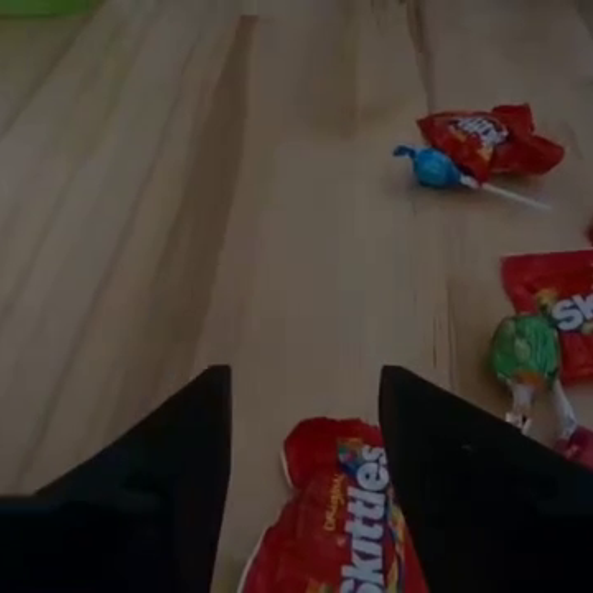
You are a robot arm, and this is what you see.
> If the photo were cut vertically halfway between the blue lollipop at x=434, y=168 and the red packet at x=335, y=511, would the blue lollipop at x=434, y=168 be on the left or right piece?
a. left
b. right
b
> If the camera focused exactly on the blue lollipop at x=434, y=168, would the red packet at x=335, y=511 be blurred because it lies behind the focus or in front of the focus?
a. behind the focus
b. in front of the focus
b
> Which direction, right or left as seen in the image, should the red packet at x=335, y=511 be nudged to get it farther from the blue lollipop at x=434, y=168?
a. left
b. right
a
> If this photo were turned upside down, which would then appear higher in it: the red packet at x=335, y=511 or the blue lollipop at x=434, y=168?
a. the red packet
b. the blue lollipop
a
